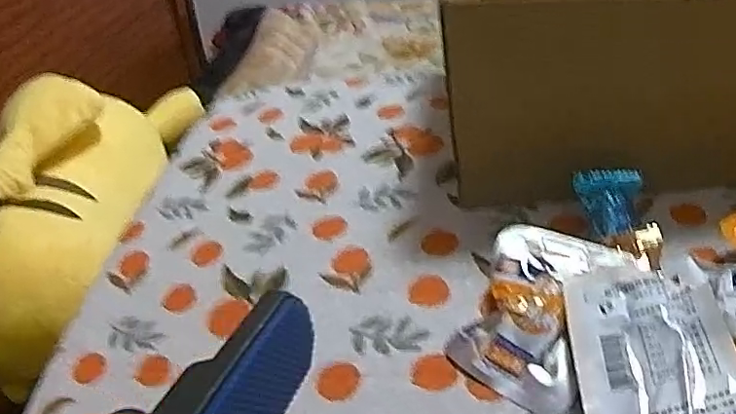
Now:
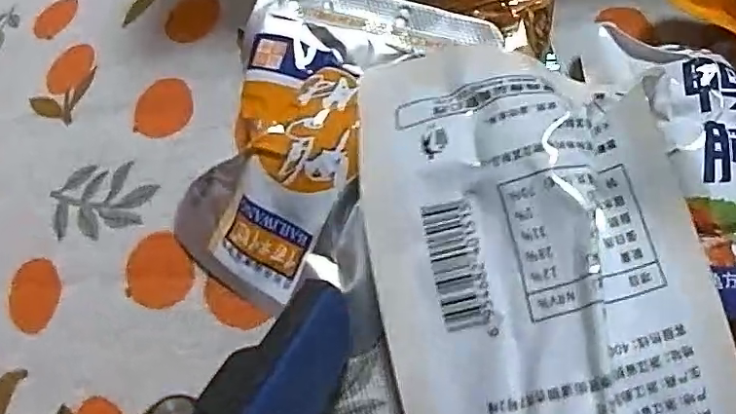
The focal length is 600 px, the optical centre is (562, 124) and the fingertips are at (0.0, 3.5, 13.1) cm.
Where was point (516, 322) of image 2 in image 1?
[646, 384]
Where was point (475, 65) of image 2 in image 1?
[624, 273]
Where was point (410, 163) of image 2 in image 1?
[593, 316]
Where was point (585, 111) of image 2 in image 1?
[680, 294]
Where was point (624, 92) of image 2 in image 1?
[700, 286]
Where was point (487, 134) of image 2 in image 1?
[632, 303]
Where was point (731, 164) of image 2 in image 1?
out of view
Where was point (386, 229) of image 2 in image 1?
[582, 347]
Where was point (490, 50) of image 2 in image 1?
[631, 267]
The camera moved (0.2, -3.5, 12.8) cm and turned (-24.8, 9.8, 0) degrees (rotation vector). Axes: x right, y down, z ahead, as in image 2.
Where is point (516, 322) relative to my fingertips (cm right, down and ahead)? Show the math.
Match in image 1: (646, 384)
Lens distortion: too large to triangulate
Estimated depth ~ 10.4 cm
Right of the camera ~ -0.8 cm
Down from the camera ~ 3.6 cm
Offset = (right, down, depth) - fingertips = (-0.8, 3.6, 10.4) - (0.0, 3.5, 13.1) = (-0.8, 0.1, -2.7) cm
Between the fingers? maybe
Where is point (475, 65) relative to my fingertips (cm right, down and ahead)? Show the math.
Match in image 1: (624, 273)
Lens distortion: too large to triangulate
Estimated depth ~ 13.0 cm
Right of the camera = (x - centre x) * depth / focal length = (475 - 562) * 13.0 / 600 = -1.9 cm
Down from the camera = (y - centre y) * depth / focal length = (65 - 124) * 13.0 / 600 = -1.3 cm
Offset = (right, down, depth) - fingertips = (-1.9, -1.3, 13.0) - (0.0, 3.5, 13.1) = (-1.9, -4.8, -0.1) cm
Between the fingers? no
